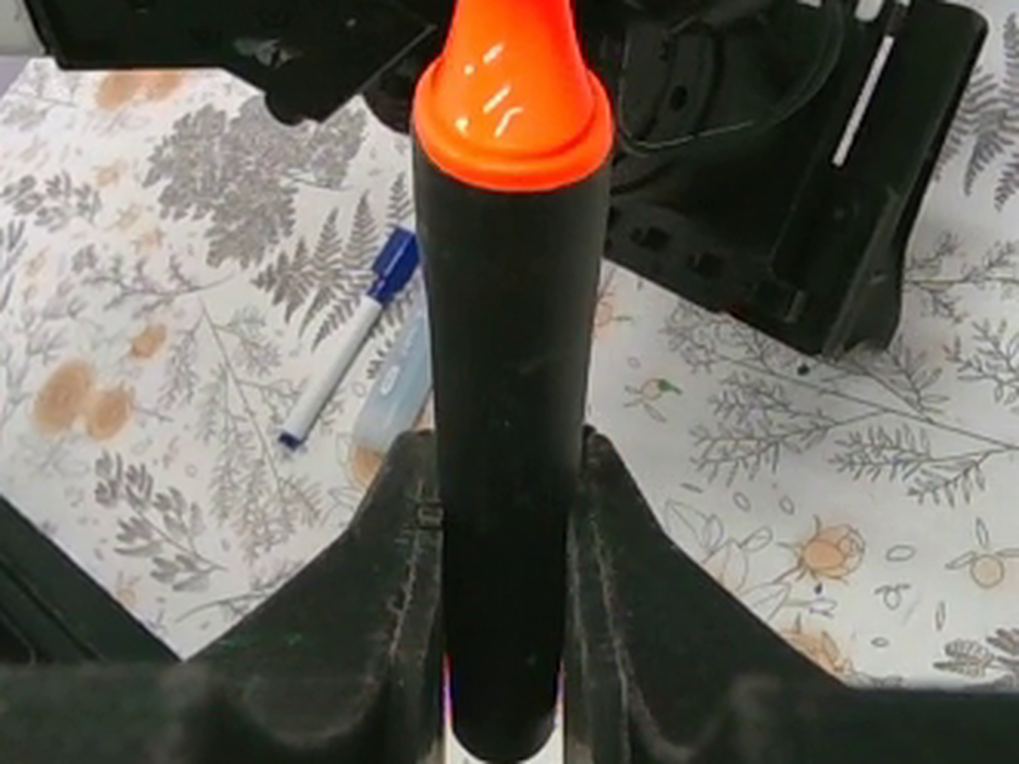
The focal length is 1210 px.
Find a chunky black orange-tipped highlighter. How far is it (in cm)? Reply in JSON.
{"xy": [509, 121], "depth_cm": 9.0}
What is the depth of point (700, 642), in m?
0.084
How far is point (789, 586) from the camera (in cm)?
37.5
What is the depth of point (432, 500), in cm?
11.7
